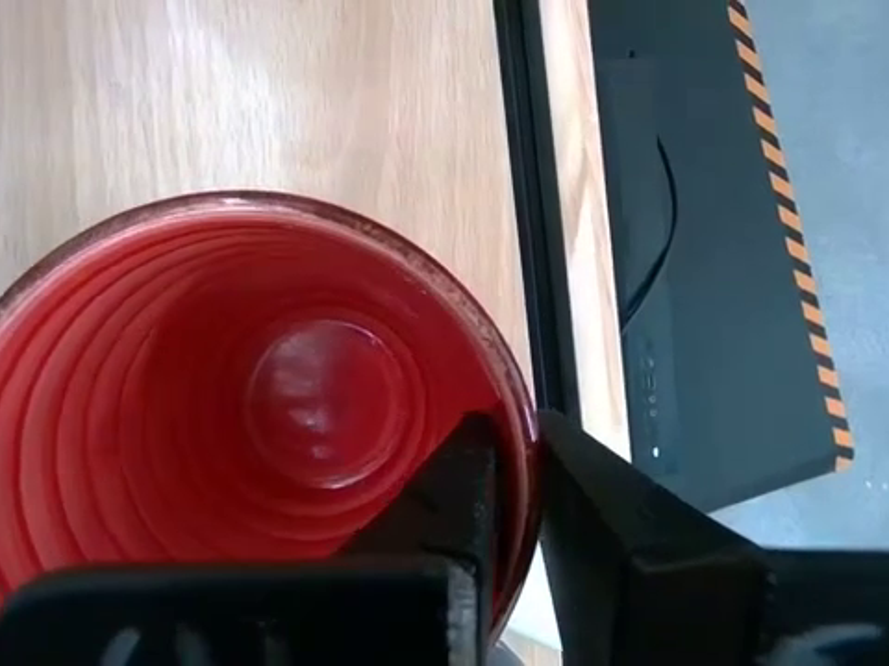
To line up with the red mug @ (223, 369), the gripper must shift left.
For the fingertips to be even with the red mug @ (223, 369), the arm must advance 3.4 cm.
